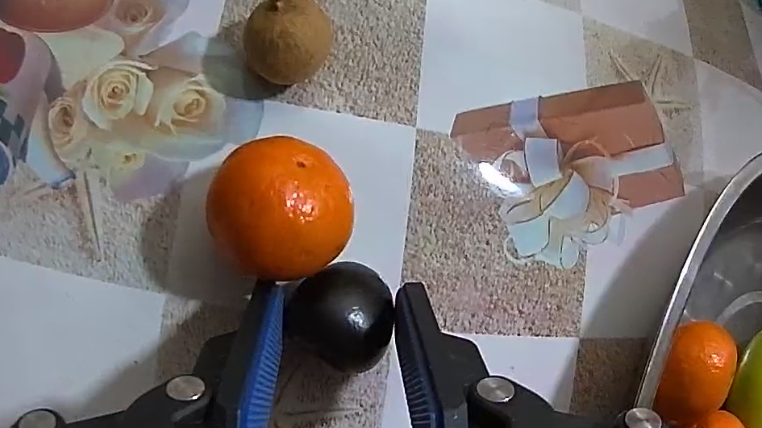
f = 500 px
Planning a pinch grasp on the orange at [277, 209]: how wide is it?
a: 34 millimetres b: 16 millimetres
a: 34 millimetres

Kindly provide the distance between the kiwi at [286, 31] and the bowl at [739, 286].
a: 217 millimetres b: 450 millimetres
a: 217 millimetres

What is the distance between the camera and the kiwi?
a: 49 millimetres b: 209 millimetres c: 129 millimetres d: 79 millimetres
c: 129 millimetres

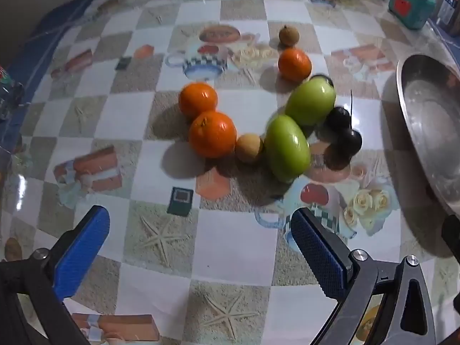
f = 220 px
Planning a pinch grasp on the small tan fruit at [248, 147]: how wide is it?
a: 223 millimetres b: 48 millimetres c: 22 millimetres d: 103 millimetres
c: 22 millimetres

Kindly provide the distance between the small tan fruit at [248, 147] and the green fruit at [286, 144].
a: 66 millimetres b: 31 millimetres
b: 31 millimetres

What is the distance between the camera and the green fruit at [286, 144]?
a: 156 millimetres b: 87 millimetres
a: 156 millimetres

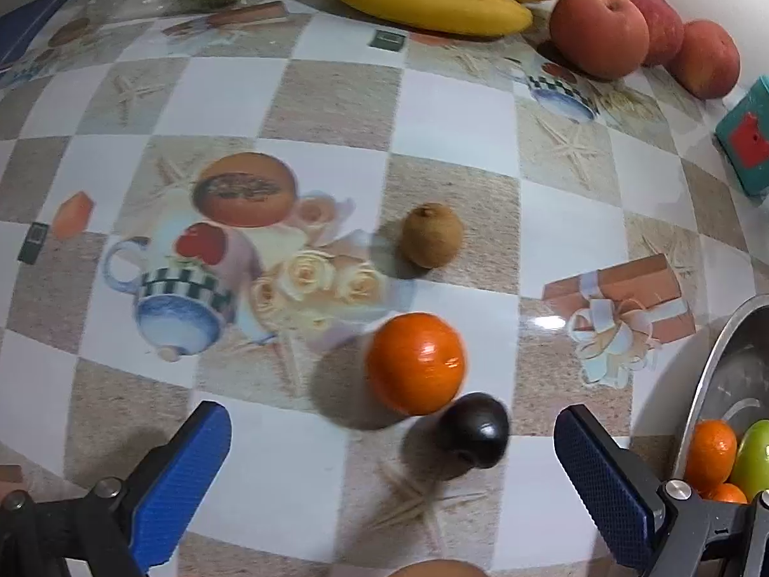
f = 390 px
Planning a pinch grasp on the kiwi at [433, 231]: how wide is it?
a: 41 millimetres b: 14 millimetres c: 24 millimetres d: 70 millimetres
c: 24 millimetres

Kindly provide the distance between the orange at [415, 363] and the kiwi at [433, 231].
a: 28 millimetres b: 53 millimetres
b: 53 millimetres

What is the distance between the camera and the orange at [415, 363]?
a: 503 millimetres b: 1008 millimetres c: 251 millimetres d: 126 millimetres
d: 126 millimetres

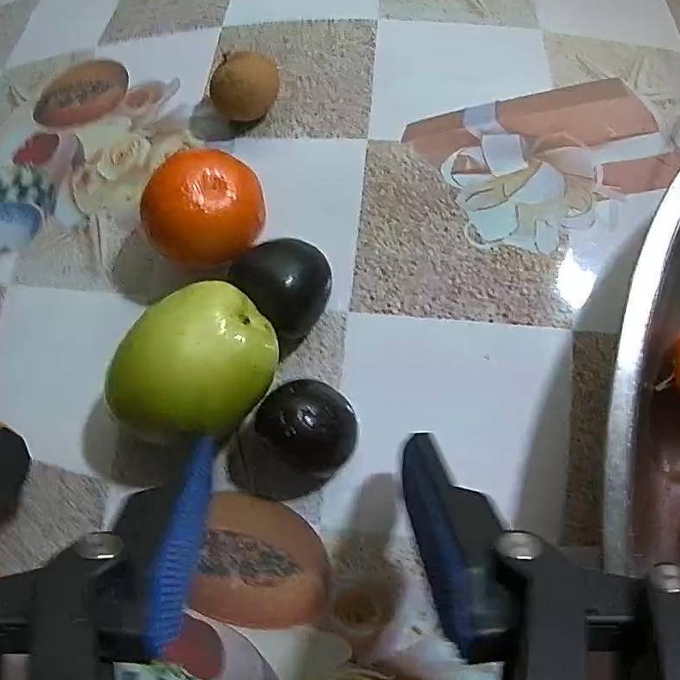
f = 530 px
Planning a pinch grasp on the small dark fruit at [306, 421]: how wide is it?
a: 2 millimetres b: 11 millimetres c: 22 millimetres d: 5 millimetres
c: 22 millimetres

What is the distance between the camera and the small dark fruit at [306, 421]?
a: 213 millimetres b: 72 millimetres c: 124 millimetres
c: 124 millimetres

